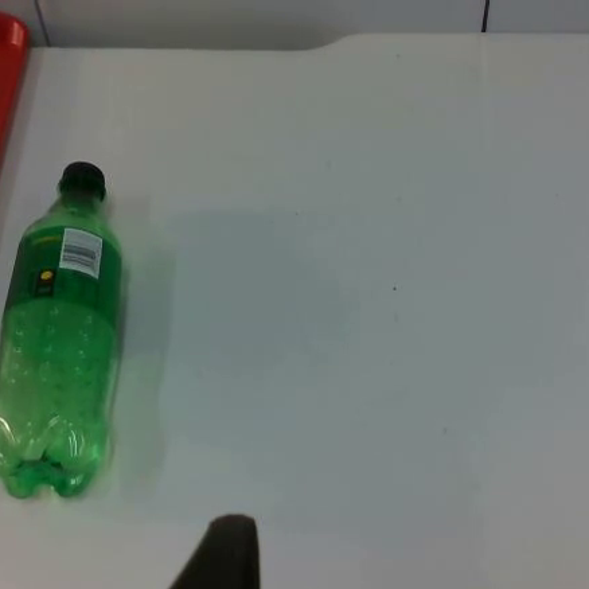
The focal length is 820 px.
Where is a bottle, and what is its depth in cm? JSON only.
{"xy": [43, 429], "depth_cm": 41.9}
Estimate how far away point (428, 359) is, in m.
0.494
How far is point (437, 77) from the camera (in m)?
0.682
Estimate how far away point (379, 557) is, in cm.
41.5
